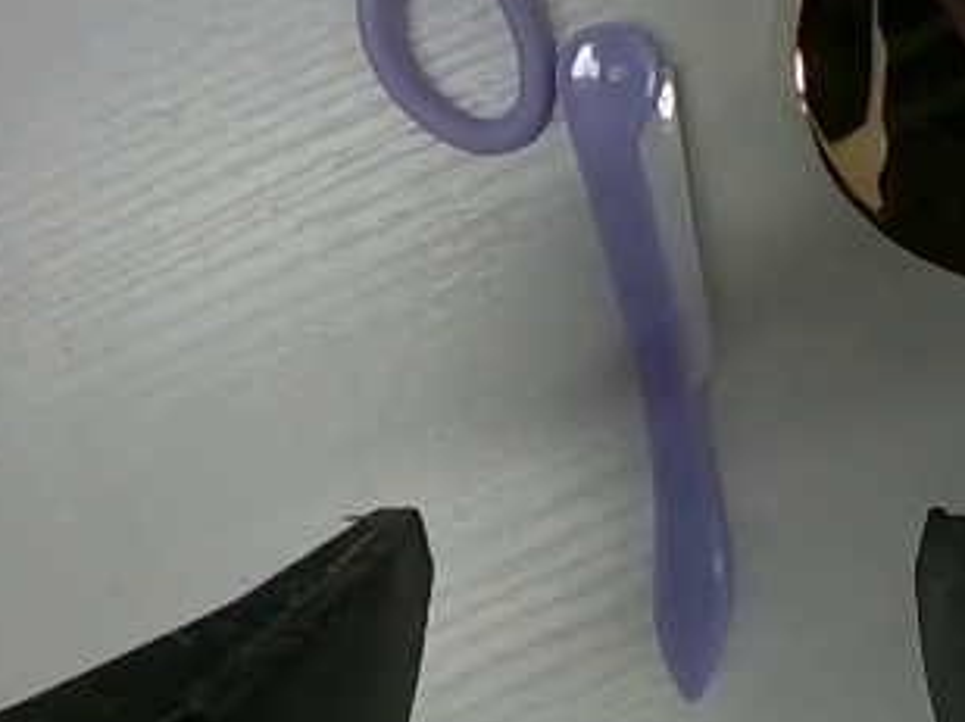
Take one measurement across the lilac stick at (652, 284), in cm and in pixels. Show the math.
Physical span ≈ 10.4 cm
Endpoints: (606, 23), (720, 663)
Apparent span = √((720 - 606)² + (663 - 23)²) = 650 px
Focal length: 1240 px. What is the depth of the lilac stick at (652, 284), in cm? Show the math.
Distance = focal length · physical span / apparent span = 1240 · 10.4 / 650 = 19.8 cm
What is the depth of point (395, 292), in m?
0.19
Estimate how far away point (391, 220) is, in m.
0.19
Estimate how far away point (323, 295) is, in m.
0.19
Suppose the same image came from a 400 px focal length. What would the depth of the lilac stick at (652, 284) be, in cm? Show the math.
Distance = focal length · physical span / apparent span = 400 · 10.4 / 650 = 6.4 cm
